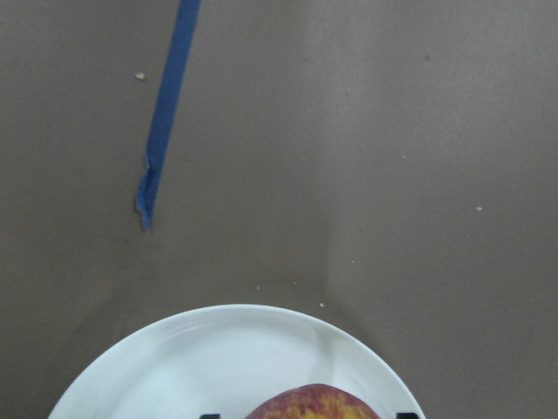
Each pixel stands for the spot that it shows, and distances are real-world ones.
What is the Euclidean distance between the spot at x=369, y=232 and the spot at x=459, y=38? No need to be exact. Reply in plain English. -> The direct distance between the spot at x=369, y=232 and the spot at x=459, y=38 works out to 12 centimeters.
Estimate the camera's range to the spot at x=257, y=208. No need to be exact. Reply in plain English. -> From the lens, the spot at x=257, y=208 is about 21 centimeters away.
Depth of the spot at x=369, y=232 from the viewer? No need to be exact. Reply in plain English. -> The distance between the lens and the spot at x=369, y=232 is 22 centimeters.
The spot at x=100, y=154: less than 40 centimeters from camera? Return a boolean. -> true
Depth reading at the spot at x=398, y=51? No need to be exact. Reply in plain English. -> The range from the camera to the spot at x=398, y=51 is 22 centimeters.
